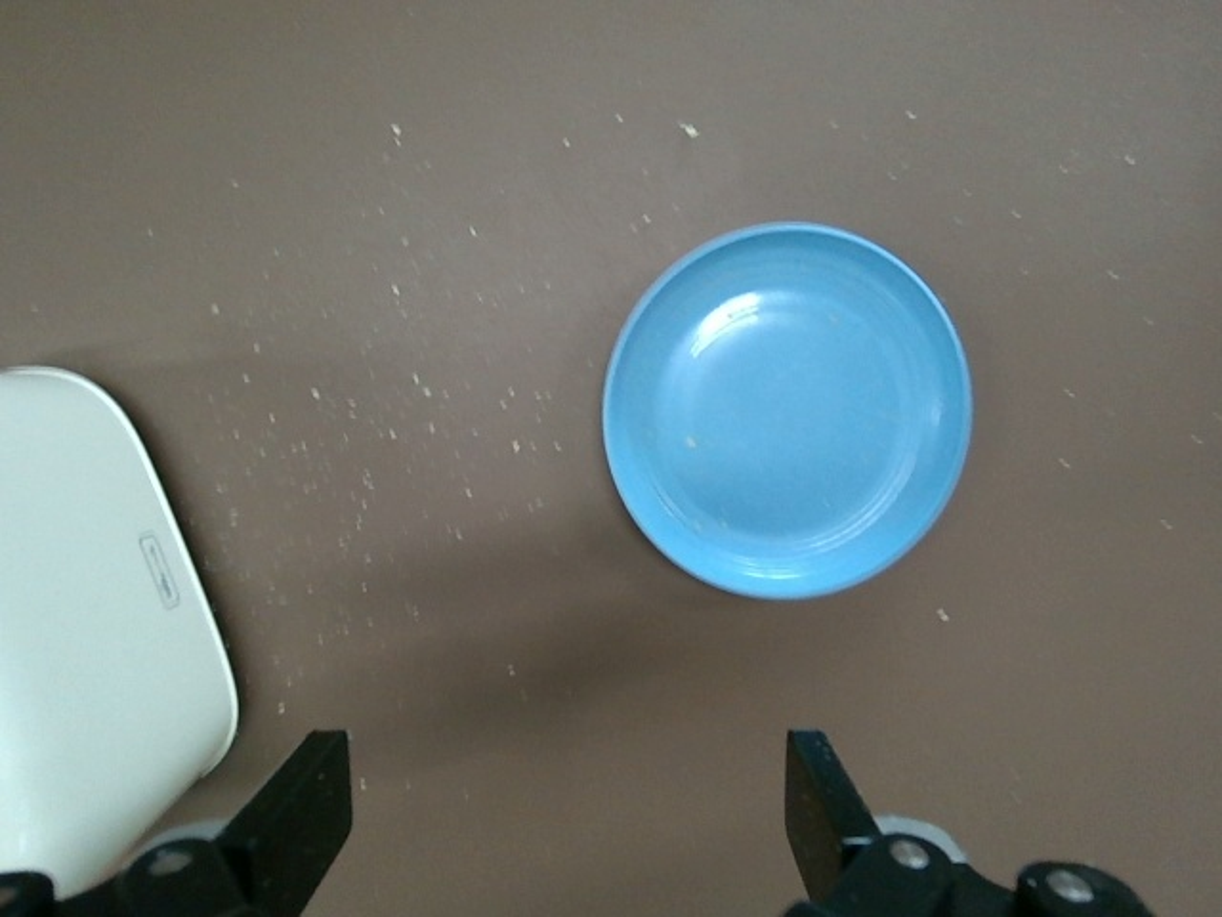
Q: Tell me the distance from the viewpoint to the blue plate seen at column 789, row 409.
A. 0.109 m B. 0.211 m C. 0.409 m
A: C
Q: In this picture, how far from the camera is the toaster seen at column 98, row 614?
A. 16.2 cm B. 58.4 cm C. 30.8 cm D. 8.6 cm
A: C
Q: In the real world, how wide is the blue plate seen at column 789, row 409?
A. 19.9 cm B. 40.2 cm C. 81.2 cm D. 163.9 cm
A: A
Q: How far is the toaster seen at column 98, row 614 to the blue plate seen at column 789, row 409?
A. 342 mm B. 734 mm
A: A
